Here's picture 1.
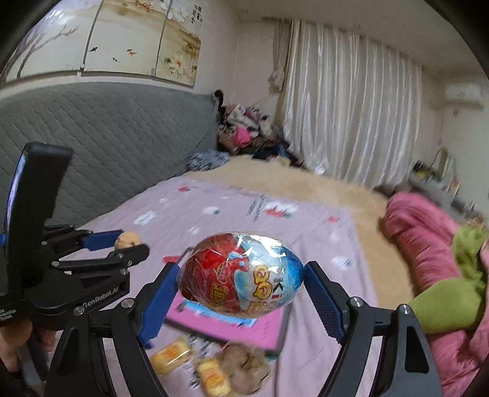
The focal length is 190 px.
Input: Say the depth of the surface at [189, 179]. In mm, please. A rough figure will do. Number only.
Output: 1025
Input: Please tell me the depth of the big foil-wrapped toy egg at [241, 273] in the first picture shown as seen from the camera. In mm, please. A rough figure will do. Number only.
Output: 84
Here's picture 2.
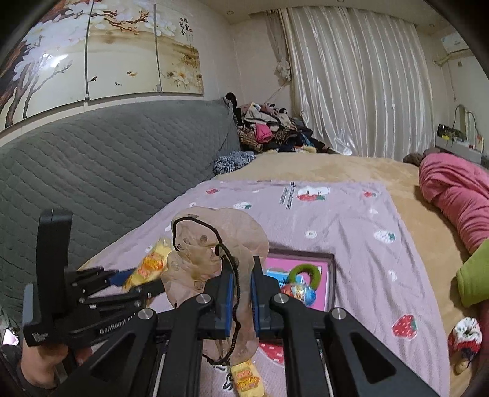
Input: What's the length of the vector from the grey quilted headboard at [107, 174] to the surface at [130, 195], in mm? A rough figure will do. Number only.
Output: 153
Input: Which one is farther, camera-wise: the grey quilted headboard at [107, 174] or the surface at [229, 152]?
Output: surface at [229, 152]
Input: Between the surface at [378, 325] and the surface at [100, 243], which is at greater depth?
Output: surface at [100, 243]
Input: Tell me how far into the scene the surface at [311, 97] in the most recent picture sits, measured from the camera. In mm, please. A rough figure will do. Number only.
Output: 1968
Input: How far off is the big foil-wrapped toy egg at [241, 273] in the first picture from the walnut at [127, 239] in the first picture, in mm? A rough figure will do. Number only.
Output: 150
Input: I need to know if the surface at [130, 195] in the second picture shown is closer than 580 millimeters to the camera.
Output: no
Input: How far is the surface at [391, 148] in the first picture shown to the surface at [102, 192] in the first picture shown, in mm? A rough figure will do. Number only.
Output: 3236
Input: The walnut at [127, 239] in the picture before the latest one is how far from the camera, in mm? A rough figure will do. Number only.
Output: 172
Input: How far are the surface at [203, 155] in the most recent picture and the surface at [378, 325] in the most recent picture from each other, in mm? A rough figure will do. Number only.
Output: 1300
